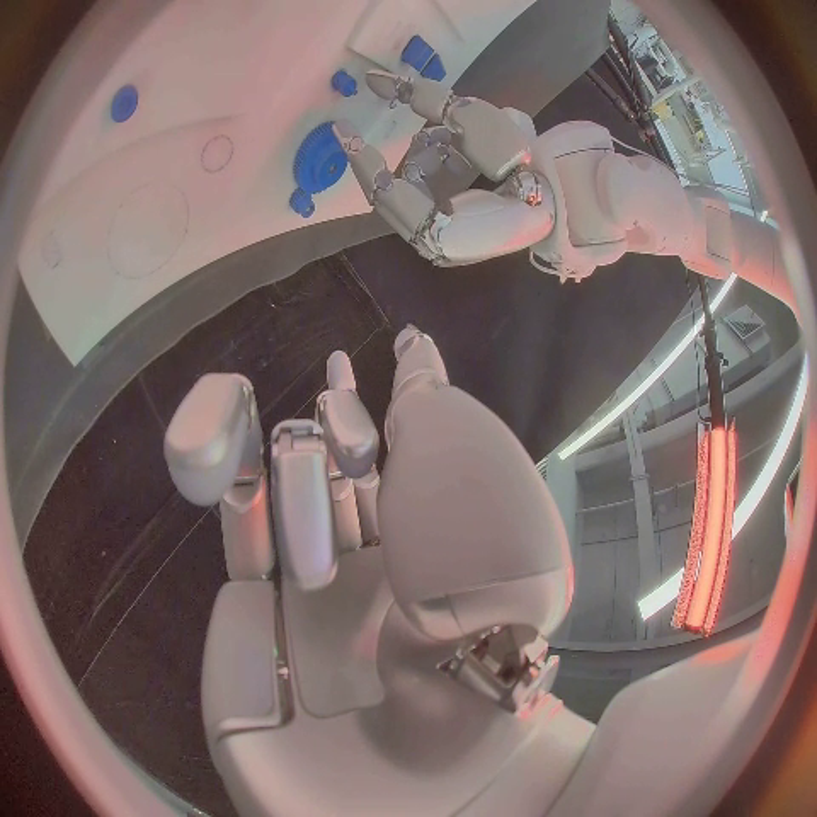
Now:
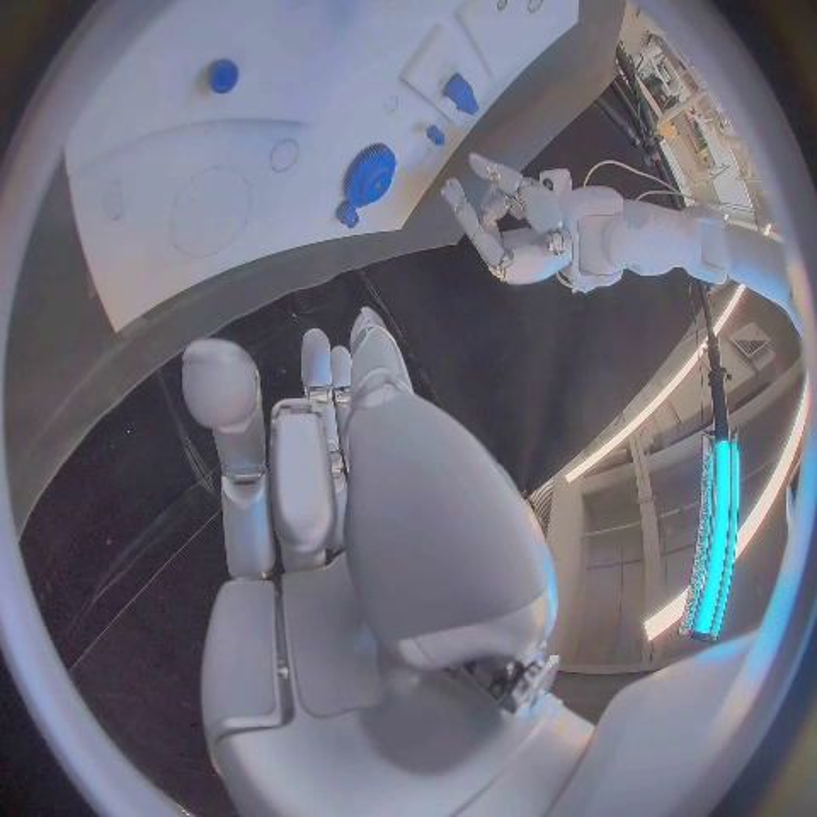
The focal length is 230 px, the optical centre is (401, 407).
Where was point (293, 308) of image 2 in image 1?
[272, 298]
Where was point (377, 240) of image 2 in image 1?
[345, 225]
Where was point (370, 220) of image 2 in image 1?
[328, 206]
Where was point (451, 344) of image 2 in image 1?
[438, 325]
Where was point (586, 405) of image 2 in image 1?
[579, 385]
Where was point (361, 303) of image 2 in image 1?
[344, 288]
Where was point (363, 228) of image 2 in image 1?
[322, 216]
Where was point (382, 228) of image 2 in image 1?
[348, 213]
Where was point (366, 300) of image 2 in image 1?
[350, 285]
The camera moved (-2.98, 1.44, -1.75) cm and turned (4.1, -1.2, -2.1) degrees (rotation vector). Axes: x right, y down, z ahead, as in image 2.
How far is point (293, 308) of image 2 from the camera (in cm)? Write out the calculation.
Match in image 1: (272, 298)
Lens distortion: too large to triangulate
Depth ≈ 70.5 cm
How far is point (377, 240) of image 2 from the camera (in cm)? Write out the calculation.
Match in image 1: (345, 225)
Lens distortion: too large to triangulate
Depth ≈ 32.3 cm
